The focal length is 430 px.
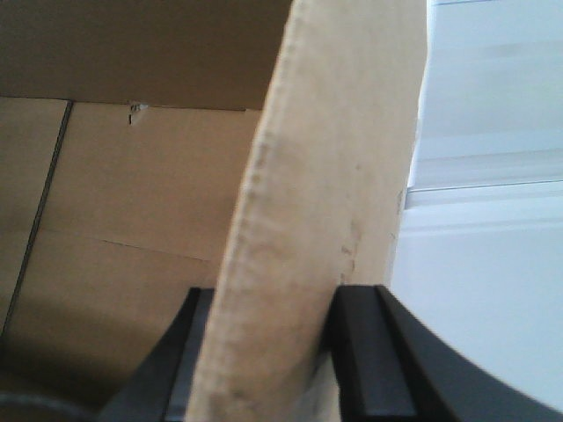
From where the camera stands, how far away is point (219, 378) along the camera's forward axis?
67 millimetres

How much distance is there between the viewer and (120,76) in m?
0.340

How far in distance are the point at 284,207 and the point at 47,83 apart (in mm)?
392

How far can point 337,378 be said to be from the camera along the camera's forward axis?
0.092 meters

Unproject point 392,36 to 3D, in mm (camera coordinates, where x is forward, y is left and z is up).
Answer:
(146, -37, 53)

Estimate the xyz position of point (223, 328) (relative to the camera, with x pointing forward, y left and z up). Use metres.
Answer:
(0.068, 0.009, -0.021)

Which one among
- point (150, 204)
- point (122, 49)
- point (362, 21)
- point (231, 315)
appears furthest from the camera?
point (150, 204)

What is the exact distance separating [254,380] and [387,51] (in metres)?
0.111

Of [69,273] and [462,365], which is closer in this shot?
[462,365]

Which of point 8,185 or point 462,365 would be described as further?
point 8,185

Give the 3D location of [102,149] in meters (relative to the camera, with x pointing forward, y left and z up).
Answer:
(0.415, 0.170, 0.044)

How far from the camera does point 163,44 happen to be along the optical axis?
294mm

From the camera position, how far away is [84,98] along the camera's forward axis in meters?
0.410

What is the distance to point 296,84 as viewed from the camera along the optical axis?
0.268 ft

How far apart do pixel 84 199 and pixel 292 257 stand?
374 millimetres

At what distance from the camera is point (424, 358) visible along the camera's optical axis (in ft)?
0.247

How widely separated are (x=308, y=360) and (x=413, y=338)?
23 millimetres

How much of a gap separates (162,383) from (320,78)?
65 millimetres

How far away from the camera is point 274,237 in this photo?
0.076 meters

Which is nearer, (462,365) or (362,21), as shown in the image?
(462,365)

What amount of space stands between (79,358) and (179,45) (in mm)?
266

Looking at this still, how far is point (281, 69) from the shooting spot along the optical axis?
0.264ft

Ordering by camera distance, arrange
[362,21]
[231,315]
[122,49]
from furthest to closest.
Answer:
[122,49]
[362,21]
[231,315]
